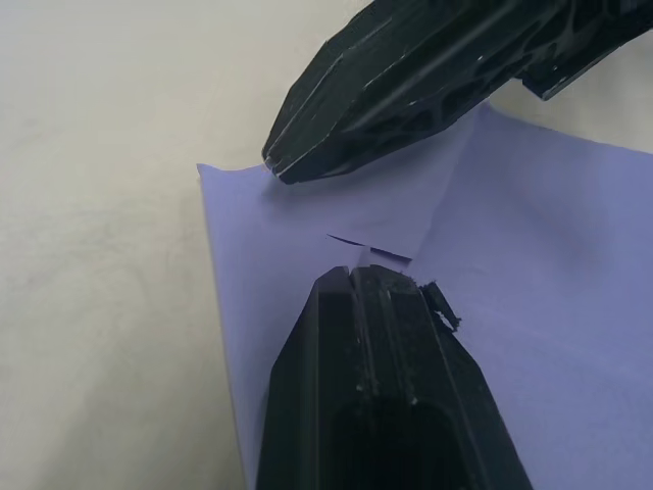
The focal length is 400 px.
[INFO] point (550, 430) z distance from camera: 83 mm
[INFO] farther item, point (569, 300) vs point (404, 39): Point (569, 300)
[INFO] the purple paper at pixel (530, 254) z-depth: 106 mm
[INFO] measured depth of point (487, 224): 110 mm
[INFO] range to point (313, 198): 110 mm
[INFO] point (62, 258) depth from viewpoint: 102 mm
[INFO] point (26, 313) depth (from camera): 94 mm
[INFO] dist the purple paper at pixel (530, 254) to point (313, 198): 60 mm
